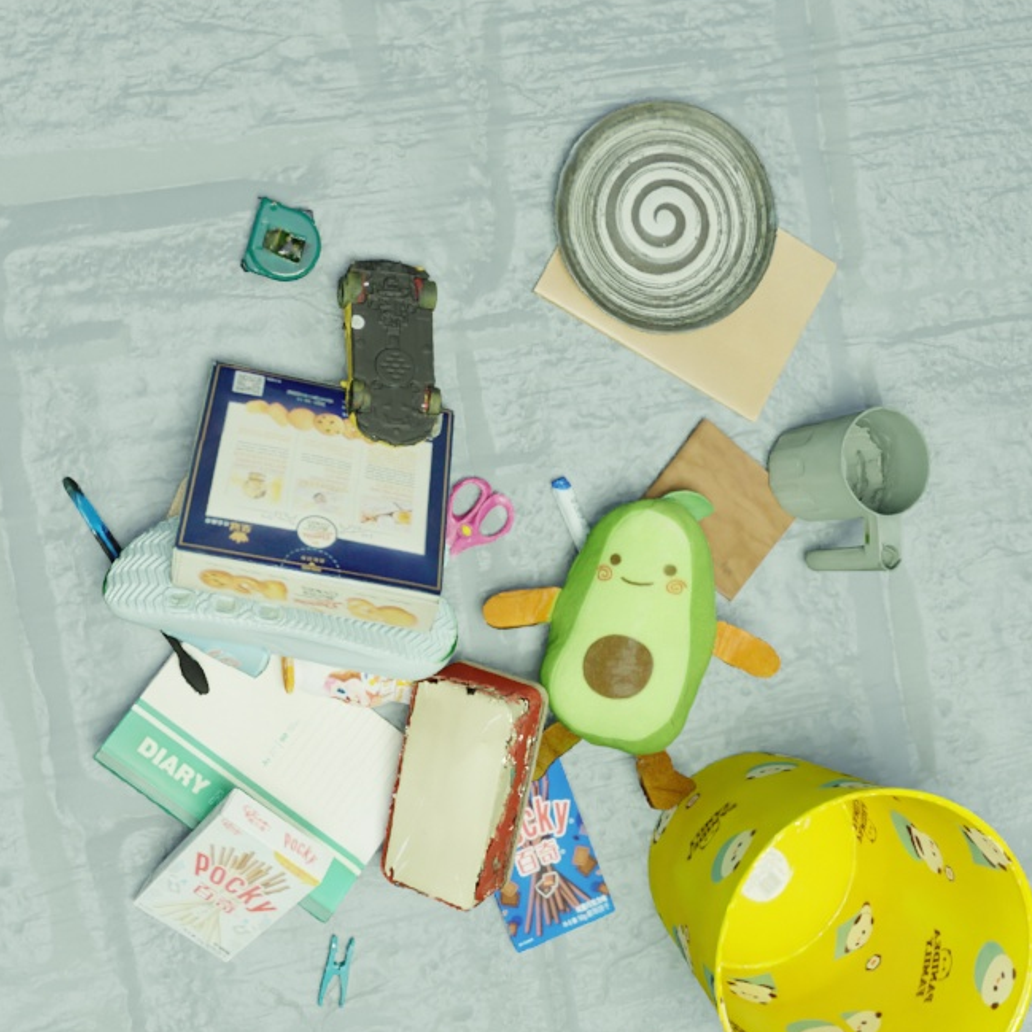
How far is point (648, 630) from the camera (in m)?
1.055
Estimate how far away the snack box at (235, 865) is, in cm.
104.2
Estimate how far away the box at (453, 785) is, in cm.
106.5
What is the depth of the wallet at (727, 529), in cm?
116.5
